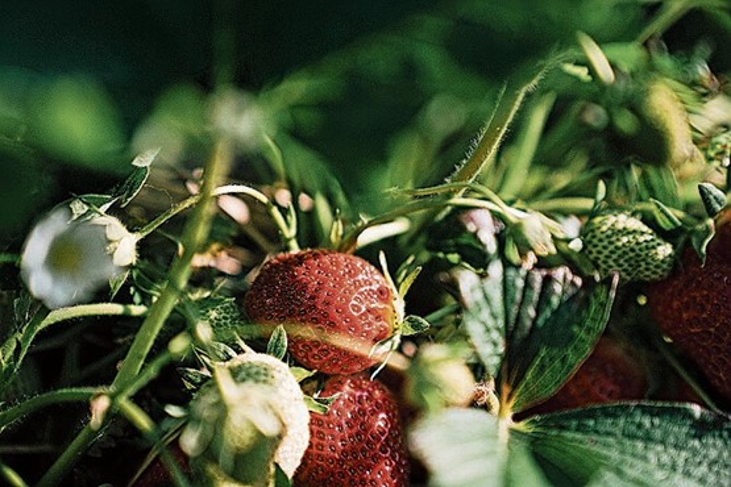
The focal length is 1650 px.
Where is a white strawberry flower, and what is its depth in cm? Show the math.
Location: (74, 257)
Opposite edges: (23, 277), (135, 234)
Size in the image = √((135 - 23)² + (277 - 234)²) = 120 px
Real size ≈ 2.5 cm
Depth = focal length × real size / size in the image = 1650 × 2.5 / 120 = 34.4 cm
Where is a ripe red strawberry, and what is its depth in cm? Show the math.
Location: (325, 307)
Opposite edges: (256, 278), (390, 334)
Size in the image = √((390 - 256)² + (334 - 278)²) = 145 px
Real size ≈ 3.3 cm
Depth = focal length × real size / size in the image = 1650 × 3.3 / 145 = 37.6 cm
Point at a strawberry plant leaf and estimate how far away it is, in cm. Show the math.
Location: (563, 344)
Opposite edges: (513, 410), (614, 275)
Size in the image = √((614 - 513)² + (410 - 275)²) = 169 px
Real size ≈ 3.9 cm
Depth = focal length × real size / size in the image = 1650 × 3.9 / 169 = 38.1 cm
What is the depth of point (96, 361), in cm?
40.3
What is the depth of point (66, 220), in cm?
34.2
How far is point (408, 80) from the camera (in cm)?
25.2
